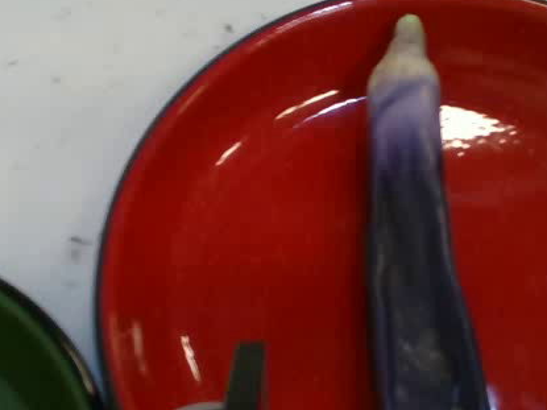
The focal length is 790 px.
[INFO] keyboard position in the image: Not found.
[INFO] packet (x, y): Not in view.
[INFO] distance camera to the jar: Not in frame.
